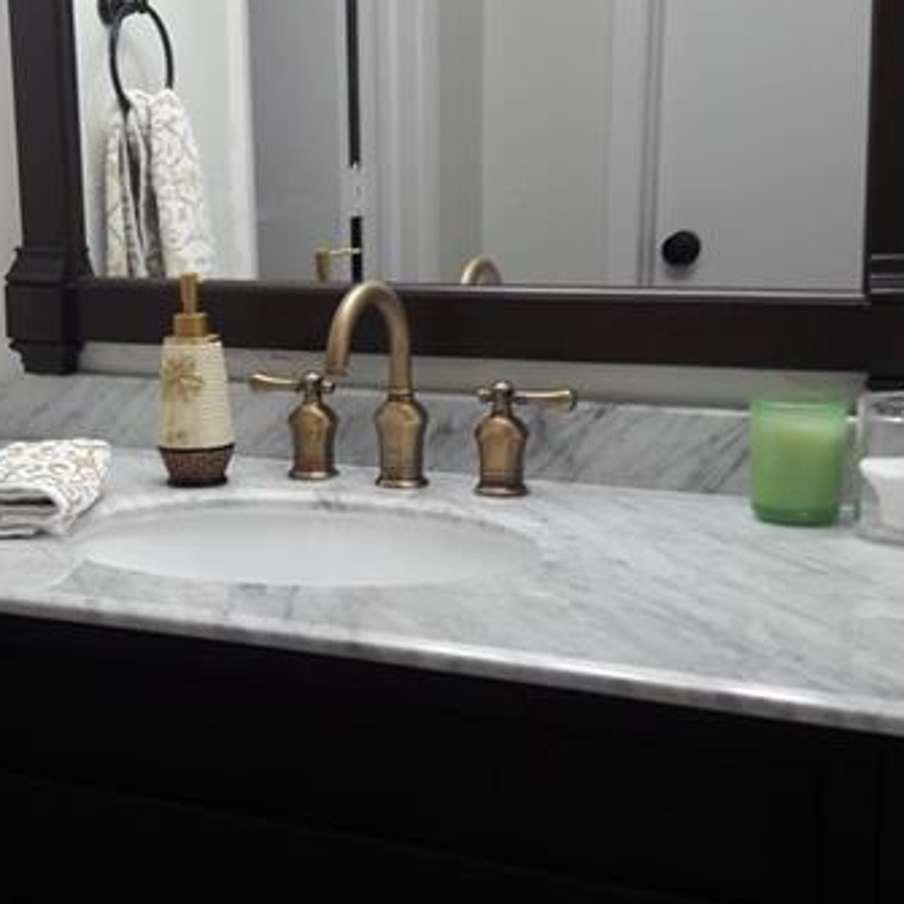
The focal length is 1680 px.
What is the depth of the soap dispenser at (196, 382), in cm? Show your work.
Edge pixels: (195, 276), (193, 488)
Real size ≈ 21.3 cm
Size in pixels = √((195 − 193)² + (488 − 276)²) = 212 px
Distance = focal length × real size ÷ size in pixels = 1680 × 21.3 ÷ 212 = 168.8 cm
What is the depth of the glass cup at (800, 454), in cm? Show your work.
Edge pixels: (800, 395), (800, 528)
Real size ≈ 11.9 cm
Size in pixels = 528 − 395 = 133 px
Distance = focal length × real size ÷ size in pixels = 1680 × 11.9 ÷ 133 = 150.3 cm
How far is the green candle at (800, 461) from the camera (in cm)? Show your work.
Edge pixels: (799, 395), (799, 528)
Real size ≈ 11.9 cm
Size in pixels = 528 − 395 = 133 px
Distance = focal length × real size ÷ size in pixels = 1680 × 11.9 ÷ 133 = 150.3 cm
